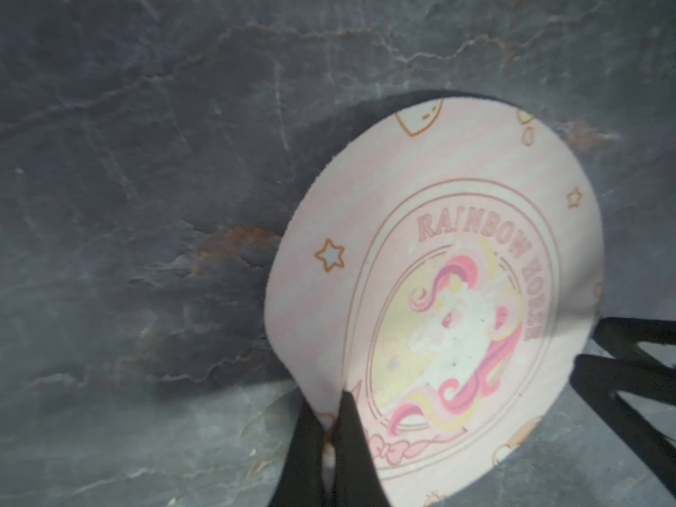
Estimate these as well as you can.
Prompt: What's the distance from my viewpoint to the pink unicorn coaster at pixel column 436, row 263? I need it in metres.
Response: 0.116 metres.

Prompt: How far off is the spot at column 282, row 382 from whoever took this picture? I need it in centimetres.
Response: 10.7 centimetres.

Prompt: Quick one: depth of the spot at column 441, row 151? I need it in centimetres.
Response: 10.4 centimetres.

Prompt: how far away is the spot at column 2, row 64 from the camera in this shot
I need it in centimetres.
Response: 6.0 centimetres.

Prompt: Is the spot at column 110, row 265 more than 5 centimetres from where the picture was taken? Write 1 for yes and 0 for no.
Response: 1

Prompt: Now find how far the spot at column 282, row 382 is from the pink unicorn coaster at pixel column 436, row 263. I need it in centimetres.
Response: 7.4 centimetres.

